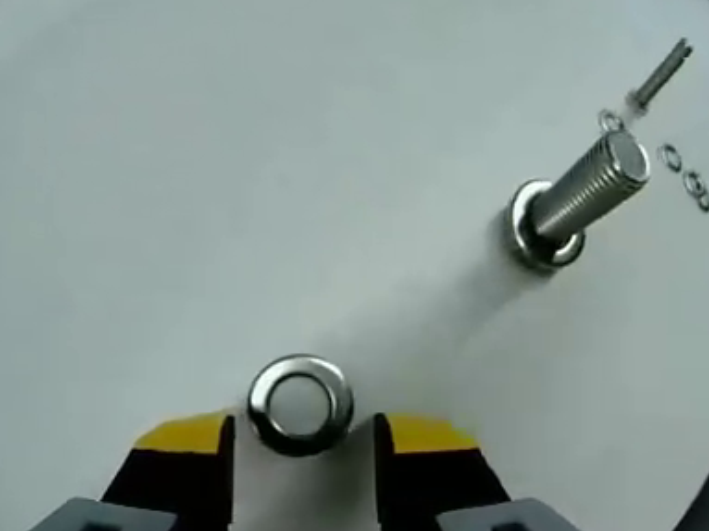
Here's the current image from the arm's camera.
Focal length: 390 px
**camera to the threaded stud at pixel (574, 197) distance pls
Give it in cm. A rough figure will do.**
11

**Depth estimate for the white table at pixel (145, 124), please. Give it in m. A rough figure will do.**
0.16

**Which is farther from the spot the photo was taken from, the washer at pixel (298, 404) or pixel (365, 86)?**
pixel (365, 86)

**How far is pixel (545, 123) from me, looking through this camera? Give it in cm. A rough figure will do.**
17

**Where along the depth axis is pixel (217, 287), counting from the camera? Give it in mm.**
143

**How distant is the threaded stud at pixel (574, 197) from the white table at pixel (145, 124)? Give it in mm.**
182

